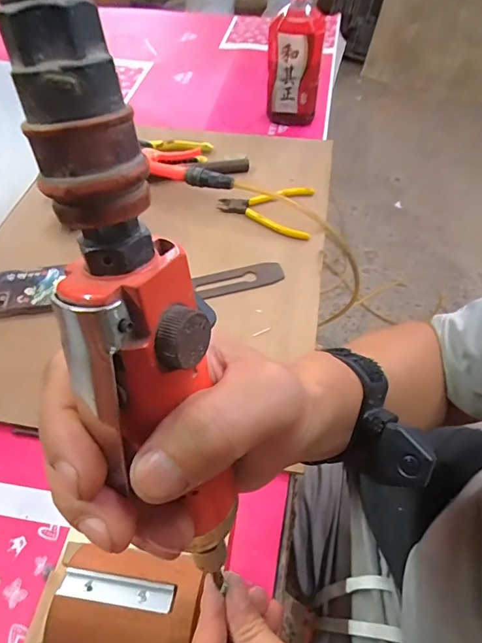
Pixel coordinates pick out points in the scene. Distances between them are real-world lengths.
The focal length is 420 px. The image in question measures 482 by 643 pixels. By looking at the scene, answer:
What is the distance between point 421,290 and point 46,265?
1159 millimetres

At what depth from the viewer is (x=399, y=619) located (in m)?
0.39

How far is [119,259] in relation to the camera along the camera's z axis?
0.11 meters

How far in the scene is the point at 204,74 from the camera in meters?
0.90

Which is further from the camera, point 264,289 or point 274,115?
point 274,115

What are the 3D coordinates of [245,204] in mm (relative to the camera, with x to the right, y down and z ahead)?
(7, -173, 629)

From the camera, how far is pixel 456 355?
0.32 metres

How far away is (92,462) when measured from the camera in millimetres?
128

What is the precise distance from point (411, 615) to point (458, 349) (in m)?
0.24

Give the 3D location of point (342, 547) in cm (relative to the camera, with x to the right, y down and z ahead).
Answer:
(11.1, 24.7, 45.7)

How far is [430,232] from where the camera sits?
150.8 centimetres

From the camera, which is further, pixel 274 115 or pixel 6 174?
pixel 274 115

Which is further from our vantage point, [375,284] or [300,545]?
[375,284]

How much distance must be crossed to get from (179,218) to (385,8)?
1.77m

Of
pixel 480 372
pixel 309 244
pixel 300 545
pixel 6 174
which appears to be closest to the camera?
pixel 480 372

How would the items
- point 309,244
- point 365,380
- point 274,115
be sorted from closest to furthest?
point 365,380 → point 309,244 → point 274,115

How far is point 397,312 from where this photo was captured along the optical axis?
1.33 metres

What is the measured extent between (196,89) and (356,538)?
86.9cm

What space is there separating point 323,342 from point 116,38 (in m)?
0.93

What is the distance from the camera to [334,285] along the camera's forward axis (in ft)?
4.53

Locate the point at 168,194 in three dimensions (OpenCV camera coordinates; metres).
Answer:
(-0.105, -0.184, 0.614)

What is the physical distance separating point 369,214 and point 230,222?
0.98m

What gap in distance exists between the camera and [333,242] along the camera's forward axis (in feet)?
4.60
